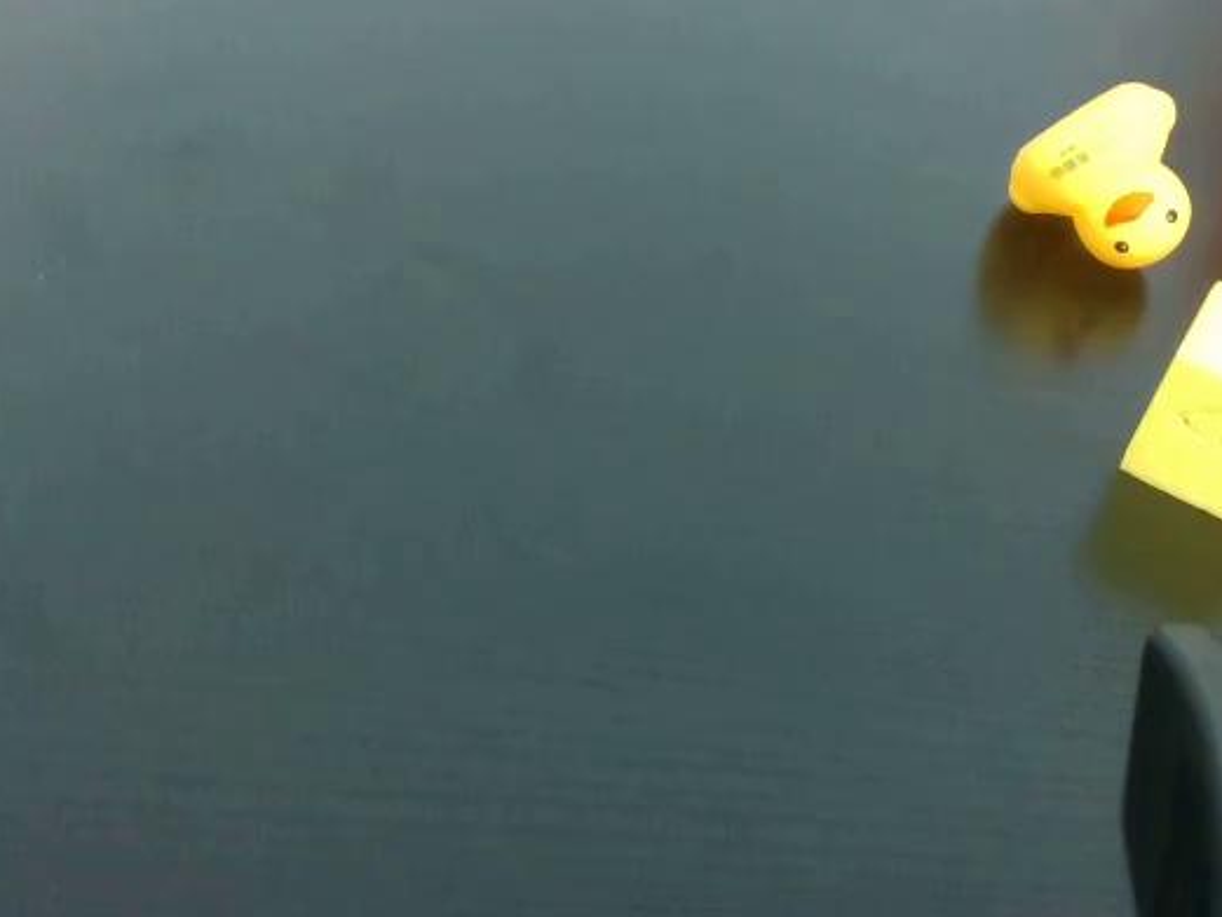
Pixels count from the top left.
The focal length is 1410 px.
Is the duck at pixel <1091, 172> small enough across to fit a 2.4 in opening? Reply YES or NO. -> YES
